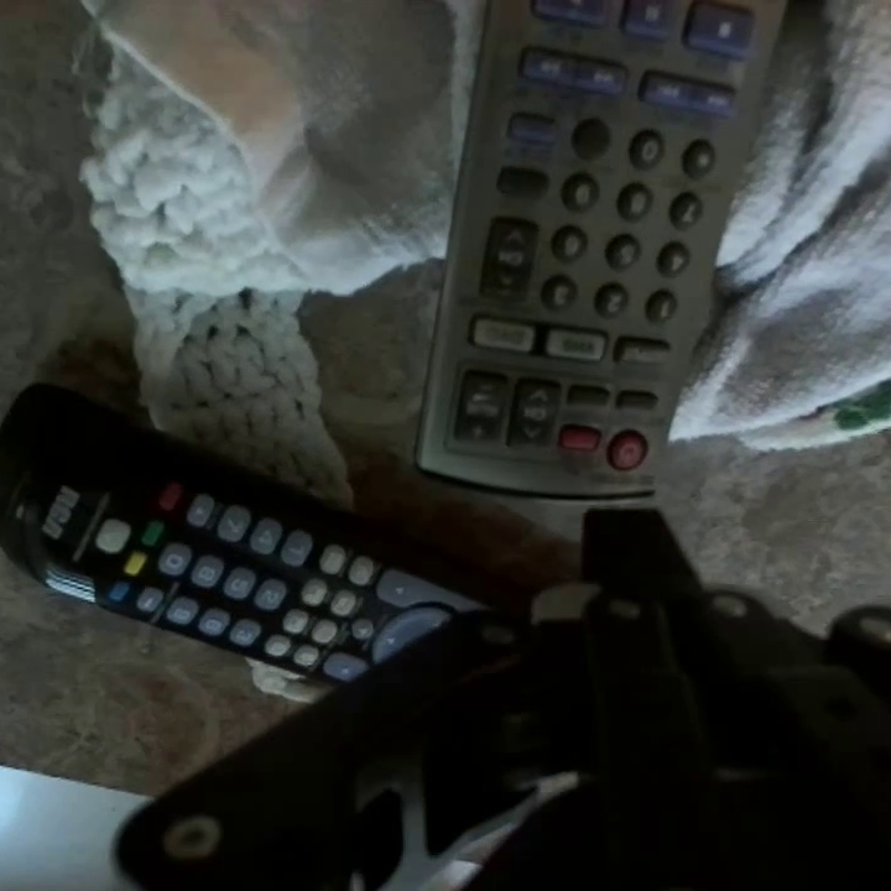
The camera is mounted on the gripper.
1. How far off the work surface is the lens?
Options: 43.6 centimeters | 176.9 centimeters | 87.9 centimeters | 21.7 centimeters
21.7 centimeters
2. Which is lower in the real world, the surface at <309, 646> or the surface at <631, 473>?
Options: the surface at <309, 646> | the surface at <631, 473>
the surface at <309, 646>
